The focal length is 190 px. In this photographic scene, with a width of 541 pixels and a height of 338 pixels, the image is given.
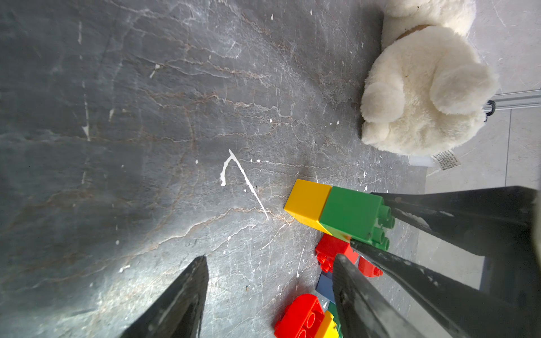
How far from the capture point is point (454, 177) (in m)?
0.655

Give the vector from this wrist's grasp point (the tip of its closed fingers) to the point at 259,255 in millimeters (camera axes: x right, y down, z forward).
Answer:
(-10, 26, 70)

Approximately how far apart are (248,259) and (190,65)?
14.2 cm

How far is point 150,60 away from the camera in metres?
0.104

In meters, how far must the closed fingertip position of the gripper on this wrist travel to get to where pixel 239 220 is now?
0.060

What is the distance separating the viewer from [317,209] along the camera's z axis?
162 millimetres

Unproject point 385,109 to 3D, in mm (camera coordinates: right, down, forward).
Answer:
(135, -57, 222)

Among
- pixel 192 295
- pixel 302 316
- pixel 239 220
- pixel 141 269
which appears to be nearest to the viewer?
pixel 192 295

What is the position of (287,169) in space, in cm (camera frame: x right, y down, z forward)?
(1.7, 0.7, 18.3)

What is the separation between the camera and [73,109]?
0.086 m

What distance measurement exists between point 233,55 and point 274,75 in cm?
4.1

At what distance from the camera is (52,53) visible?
0.081m

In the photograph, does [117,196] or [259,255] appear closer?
[117,196]

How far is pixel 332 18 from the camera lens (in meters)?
0.217

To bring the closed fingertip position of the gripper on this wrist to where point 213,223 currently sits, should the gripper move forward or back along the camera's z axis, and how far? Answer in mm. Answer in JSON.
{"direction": "forward", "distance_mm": 40}

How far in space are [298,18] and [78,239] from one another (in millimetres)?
220

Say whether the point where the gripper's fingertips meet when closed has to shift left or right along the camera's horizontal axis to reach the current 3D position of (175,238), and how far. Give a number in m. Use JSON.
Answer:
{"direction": "left", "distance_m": 0.059}

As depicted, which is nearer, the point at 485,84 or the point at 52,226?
the point at 52,226

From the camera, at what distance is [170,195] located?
115mm

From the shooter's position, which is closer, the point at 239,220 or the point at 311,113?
the point at 239,220

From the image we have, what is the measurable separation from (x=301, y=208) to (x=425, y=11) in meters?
0.299

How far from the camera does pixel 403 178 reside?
1.498 ft

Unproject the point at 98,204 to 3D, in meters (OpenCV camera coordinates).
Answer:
(-0.085, 0.020, 0.094)

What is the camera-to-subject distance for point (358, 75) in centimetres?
26.7

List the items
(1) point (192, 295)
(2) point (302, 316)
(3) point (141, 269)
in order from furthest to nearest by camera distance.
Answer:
(2) point (302, 316), (3) point (141, 269), (1) point (192, 295)

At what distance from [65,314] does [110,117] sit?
8.9 cm

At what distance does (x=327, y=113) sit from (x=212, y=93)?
141mm
